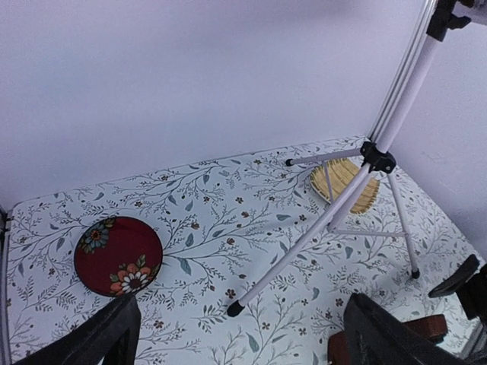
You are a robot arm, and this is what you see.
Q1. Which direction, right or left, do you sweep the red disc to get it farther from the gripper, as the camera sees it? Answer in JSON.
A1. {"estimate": "left"}

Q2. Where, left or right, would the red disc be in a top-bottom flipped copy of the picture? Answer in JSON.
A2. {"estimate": "left"}

